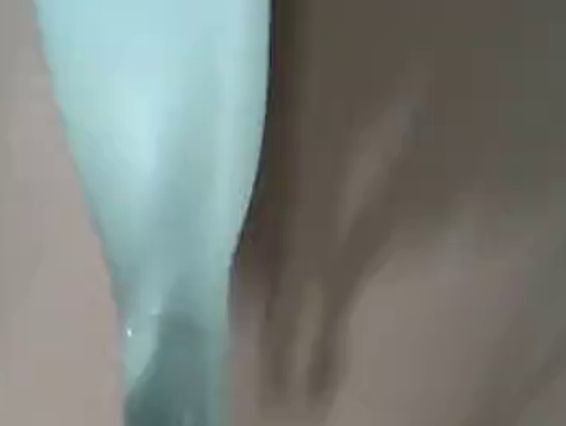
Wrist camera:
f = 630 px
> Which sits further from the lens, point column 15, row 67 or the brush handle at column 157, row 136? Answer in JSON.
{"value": "point column 15, row 67"}
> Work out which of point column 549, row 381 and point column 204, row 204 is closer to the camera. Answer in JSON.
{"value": "point column 204, row 204"}
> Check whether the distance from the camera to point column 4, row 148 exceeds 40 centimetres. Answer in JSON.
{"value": false}
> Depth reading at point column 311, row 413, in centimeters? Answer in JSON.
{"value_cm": 22.5}
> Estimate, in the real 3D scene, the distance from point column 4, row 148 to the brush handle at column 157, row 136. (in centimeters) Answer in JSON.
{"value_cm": 11.1}
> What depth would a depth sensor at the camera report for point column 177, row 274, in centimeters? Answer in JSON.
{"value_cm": 10.6}
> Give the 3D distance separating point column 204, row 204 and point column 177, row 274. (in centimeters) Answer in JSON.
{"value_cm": 1.3}
